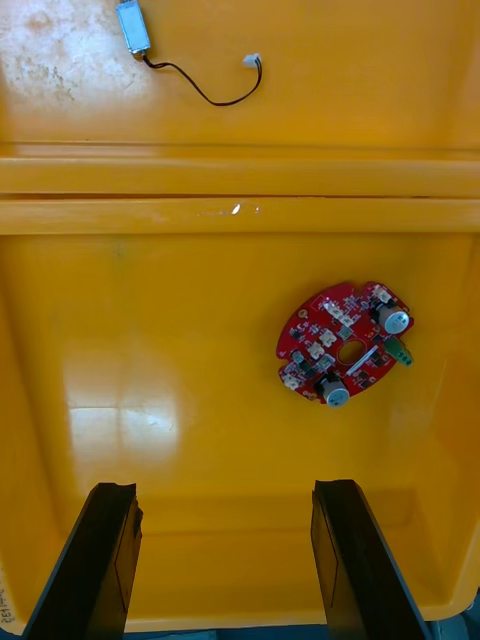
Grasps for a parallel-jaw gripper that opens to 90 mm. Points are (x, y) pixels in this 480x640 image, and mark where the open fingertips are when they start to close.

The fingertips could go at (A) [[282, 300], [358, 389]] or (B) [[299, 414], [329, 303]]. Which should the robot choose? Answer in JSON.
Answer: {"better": "A", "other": "finger_hits_object"}

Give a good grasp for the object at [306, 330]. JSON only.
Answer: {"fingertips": [[259, 347], [365, 400]]}

